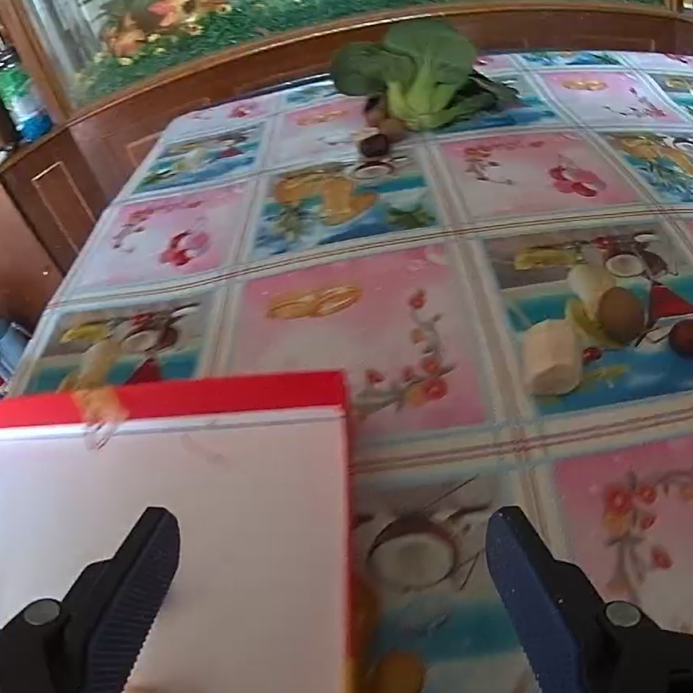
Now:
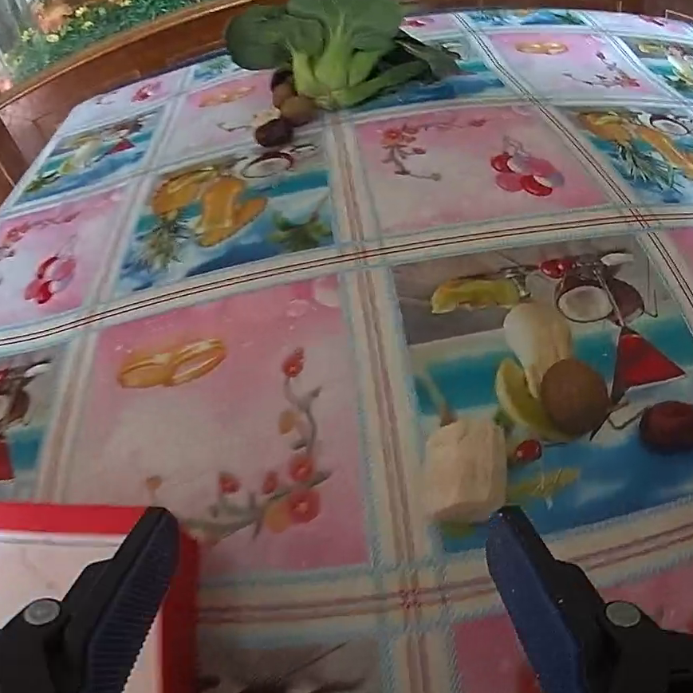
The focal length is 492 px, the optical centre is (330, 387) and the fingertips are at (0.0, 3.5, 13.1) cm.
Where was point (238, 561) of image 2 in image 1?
[386, 427]
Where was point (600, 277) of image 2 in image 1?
[634, 250]
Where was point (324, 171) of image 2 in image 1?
[420, 176]
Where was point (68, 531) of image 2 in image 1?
[248, 409]
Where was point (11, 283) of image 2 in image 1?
[144, 251]
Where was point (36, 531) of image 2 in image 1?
[211, 413]
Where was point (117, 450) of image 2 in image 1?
[273, 362]
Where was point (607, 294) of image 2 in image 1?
[640, 260]
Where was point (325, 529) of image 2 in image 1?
[453, 402]
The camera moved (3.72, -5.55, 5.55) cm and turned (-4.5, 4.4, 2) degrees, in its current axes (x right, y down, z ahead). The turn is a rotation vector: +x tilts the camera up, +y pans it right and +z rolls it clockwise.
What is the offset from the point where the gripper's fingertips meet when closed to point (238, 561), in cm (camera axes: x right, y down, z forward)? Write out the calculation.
In image 1: (386, 427)
Lens distortion: small
With the camera's turn undone = (386, 427) rotated by (4.5, -4.4, -2) degrees = (349, 387)
Parallax in y = 387 - 561 = -174 px
Pixels from centre = 387 - 387 = 0 px
Depth = (focal length × move down - pixels from centre × move ahead) / parallax = (492 × (-5.55) - 0 × 5.55) / (-174) = (-2730.6 - 0) / (-174) = -2730.6 / (-174) = 15.7 cm
Right of the camera ≈ -3.1 cm
Down from the camera ≈ 5.9 cm
Offset = (right, down, depth) - fingertips = (-3.1, 5.9, 15.7) - (0.0, 3.5, 13.1) = (-3.1, 2.4, 2.6) cm
Between the fingers? no
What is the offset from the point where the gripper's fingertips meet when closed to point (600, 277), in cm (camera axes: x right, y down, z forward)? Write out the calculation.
In image 1: (634, 250)
Lens distortion: too large to triangulate
Depth ≈ 18.0 cm
Right of the camera ≈ 11.3 cm
Down from the camera ≈ -4.6 cm
Offset = (right, down, depth) - fingertips = (11.3, -4.6, 18.0) - (0.0, 3.5, 13.1) = (11.3, -8.1, 4.9) cm
Between the fingers? no
